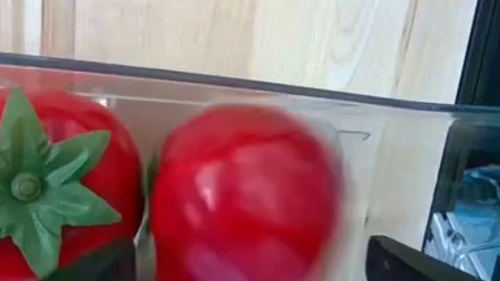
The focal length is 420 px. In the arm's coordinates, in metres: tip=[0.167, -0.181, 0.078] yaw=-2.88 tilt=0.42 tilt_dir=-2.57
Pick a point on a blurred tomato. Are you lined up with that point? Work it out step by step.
Blurred tomato: pixel (238, 214)
Where the gripper would land: (256, 257)
Error right in the picture ≈ -0.008 m
Error up in the picture ≈ 0.015 m
Picture right, in the arm's axes = (cos(yaw), sin(yaw)) = (cos(-2.88), sin(-2.88)) = (-0.966, -0.259)
Picture up, in the arm's axes = (-sin(yaw), cos(yaw)) = (0.259, -0.966)
Move = error right · picture right + error up · picture up = -0.008 · (-0.966, -0.259) + 0.015 · (0.259, -0.966) = (0.012, -0.012) m
Target = tip + move = (0.167, -0.181) + (0.012, -0.012) = (0.179, -0.193) m
Distance to move = √(0.012² + (-0.012)²) = 0.017 m
Lined up (within 0.02 m)? 0.017 < 0.02, so yes
